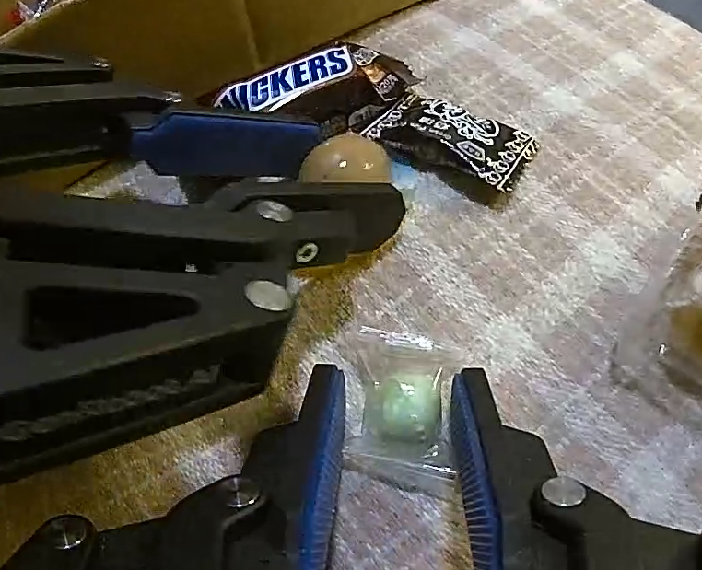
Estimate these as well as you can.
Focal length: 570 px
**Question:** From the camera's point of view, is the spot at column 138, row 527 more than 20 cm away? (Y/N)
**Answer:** N

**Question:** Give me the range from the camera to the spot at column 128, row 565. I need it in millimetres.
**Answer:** I'd estimate 69 mm.

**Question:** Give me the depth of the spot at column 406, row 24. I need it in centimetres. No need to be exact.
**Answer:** The depth is 21 cm.

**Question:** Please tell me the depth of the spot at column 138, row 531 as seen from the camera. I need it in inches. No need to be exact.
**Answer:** 3 in or so.

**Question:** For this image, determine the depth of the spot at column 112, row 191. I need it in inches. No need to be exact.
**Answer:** Around 7 in.

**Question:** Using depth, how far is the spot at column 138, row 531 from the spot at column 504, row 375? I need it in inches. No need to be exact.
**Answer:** Straight line: 3 in.

